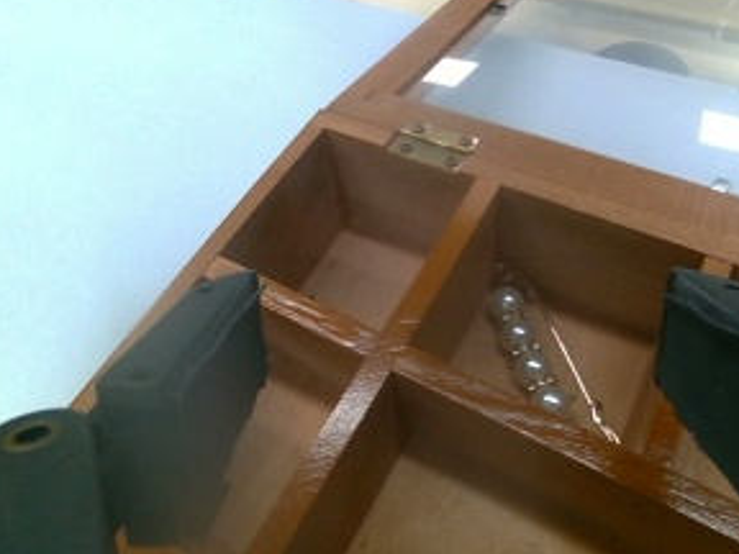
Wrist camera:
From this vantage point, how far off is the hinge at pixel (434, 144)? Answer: 17.1 cm.
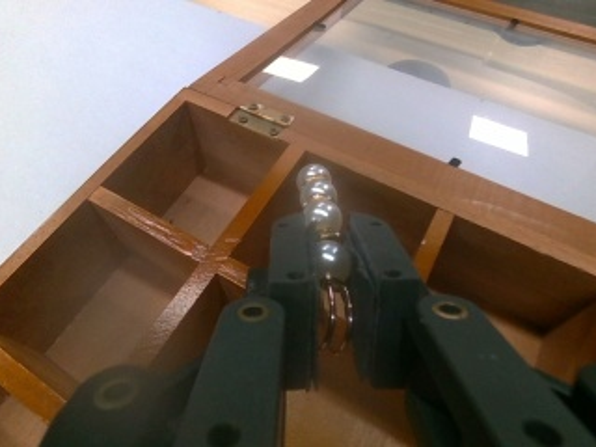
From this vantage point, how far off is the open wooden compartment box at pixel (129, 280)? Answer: 18.7 cm.
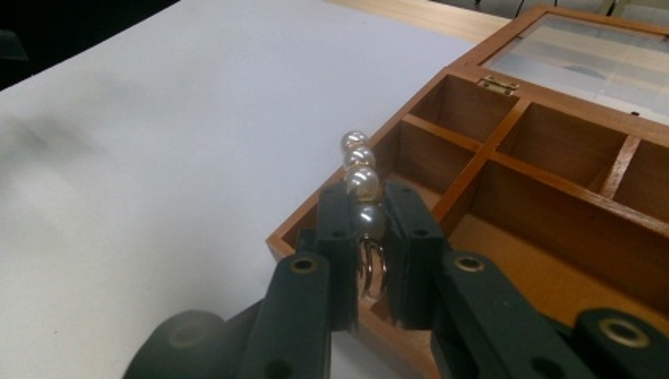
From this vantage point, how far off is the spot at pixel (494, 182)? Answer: 21.3 cm.
